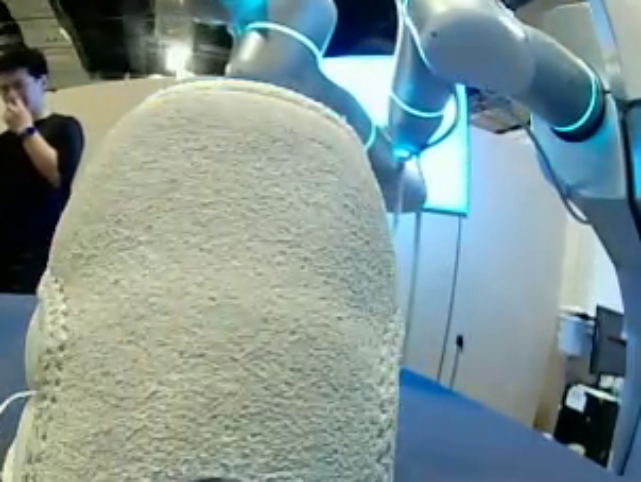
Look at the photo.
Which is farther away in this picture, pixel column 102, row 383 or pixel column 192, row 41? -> pixel column 192, row 41
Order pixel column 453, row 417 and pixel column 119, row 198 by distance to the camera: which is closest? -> pixel column 119, row 198
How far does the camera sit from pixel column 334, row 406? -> 8.1 cm
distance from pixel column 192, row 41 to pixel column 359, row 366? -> 563.8 cm
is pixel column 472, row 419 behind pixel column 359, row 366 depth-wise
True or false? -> true
